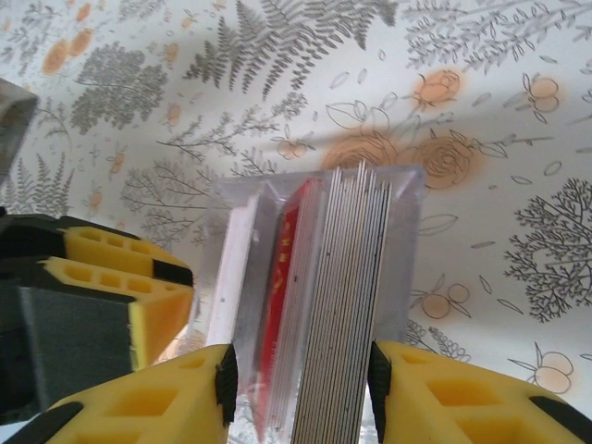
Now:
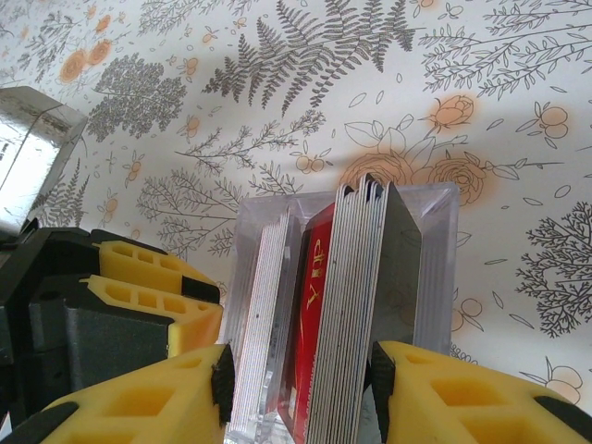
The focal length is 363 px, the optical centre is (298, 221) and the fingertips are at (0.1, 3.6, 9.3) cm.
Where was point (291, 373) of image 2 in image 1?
[260, 357]
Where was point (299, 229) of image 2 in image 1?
[272, 212]
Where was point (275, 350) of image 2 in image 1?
[242, 335]
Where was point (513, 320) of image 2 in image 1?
[502, 305]
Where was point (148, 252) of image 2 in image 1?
[118, 238]
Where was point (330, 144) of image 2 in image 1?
[312, 128]
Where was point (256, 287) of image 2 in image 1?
[223, 271]
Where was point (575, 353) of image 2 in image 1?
[566, 338]
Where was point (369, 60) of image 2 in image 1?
[351, 38]
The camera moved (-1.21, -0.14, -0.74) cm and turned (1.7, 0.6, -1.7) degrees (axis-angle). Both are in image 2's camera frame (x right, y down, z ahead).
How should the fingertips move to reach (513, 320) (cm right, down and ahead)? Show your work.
In image 1: (502, 305)
Lens distortion: small, but the shift is too small to rely on once the turn is undone
Estimated depth ≈ 15.4 cm
Right of the camera ≈ 9.3 cm
Down from the camera ≈ 4.3 cm
Offset = (right, down, depth) - fingertips = (9.3, 4.3, 15.4) - (0.1, 3.6, 9.3) = (9.2, 0.7, 6.1) cm
Would closing now pinch that exact spot? no
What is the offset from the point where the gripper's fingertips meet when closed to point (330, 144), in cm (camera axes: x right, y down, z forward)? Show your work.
In image 1: (312, 128)
Lens distortion: small
With the camera's turn undone = (312, 128) rotated by (-1.7, -0.6, 1.7) degrees = (311, 140)
Disparity in x = 311 - 330 = -19 px
Pixels from centre = 311 - 298 = 13 px
Depth = (focal length * move right - pixels from centre * move ahead) / disparity = (363 * (-1.21) - 13 * (-0.74)) / (-19) = (-439.23 - (-9.62)) / (-19) = -429.61 / (-19) = 22.6 cm
Right of the camera = (x - centre x) * depth / focal length = (330 - 298) * 22.6 / 363 = 2.0 cm
Down from the camera = (y - centre y) * depth / focal length = (144 - 221) * 22.6 / 363 = -4.8 cm
Offset = (right, down, depth) - fingertips = (2.0, -4.8, 22.6) - (0.1, 3.6, 9.3) = (1.9, -8.4, 13.3) cm
Would closing now pinch that exact spot? no
